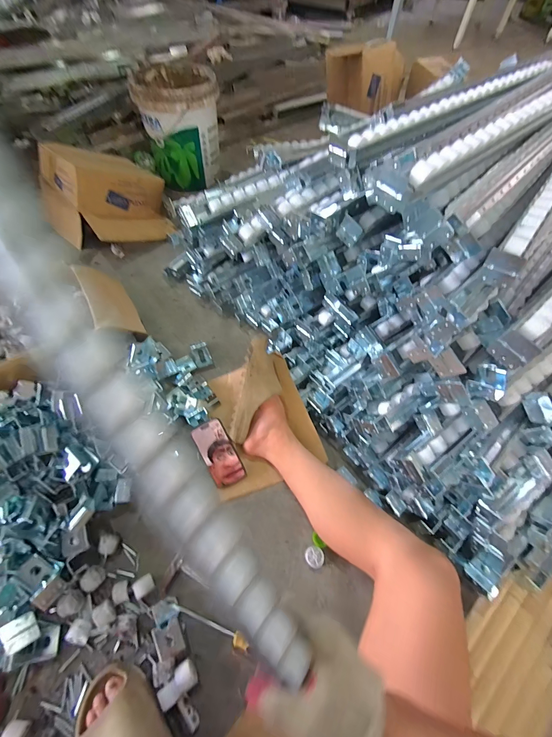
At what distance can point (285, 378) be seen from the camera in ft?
2.444

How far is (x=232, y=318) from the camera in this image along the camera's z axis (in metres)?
0.945

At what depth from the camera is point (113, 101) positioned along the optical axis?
1429 mm

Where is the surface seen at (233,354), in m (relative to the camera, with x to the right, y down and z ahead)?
(-0.126, -0.043, 0.914)

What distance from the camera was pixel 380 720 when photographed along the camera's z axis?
25.9 centimetres

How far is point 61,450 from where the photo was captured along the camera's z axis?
2.082 feet

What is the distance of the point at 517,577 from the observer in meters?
0.592

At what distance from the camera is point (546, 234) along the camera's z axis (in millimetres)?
586

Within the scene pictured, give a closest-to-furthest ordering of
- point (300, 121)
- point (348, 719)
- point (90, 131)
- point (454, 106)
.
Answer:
point (348, 719)
point (454, 106)
point (90, 131)
point (300, 121)

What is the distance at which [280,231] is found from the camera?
26.43 inches

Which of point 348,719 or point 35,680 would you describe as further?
point 35,680

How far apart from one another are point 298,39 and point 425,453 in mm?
2714

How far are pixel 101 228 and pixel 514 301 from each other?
1.196m

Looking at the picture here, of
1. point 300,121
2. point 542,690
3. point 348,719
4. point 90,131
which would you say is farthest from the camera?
point 300,121

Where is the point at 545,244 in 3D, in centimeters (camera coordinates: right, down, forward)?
(51.4, -23.7, 58.1)

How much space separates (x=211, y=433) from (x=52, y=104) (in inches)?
69.92

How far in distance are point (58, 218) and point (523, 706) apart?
1734 mm

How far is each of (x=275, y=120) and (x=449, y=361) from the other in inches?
72.28

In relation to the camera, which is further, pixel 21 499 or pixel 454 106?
pixel 454 106

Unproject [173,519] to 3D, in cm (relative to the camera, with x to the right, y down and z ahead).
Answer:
(-8.3, 12.2, 24.7)

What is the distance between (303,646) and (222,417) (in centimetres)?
55.3

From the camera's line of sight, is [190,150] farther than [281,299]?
Yes

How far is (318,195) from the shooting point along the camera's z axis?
2.221 feet
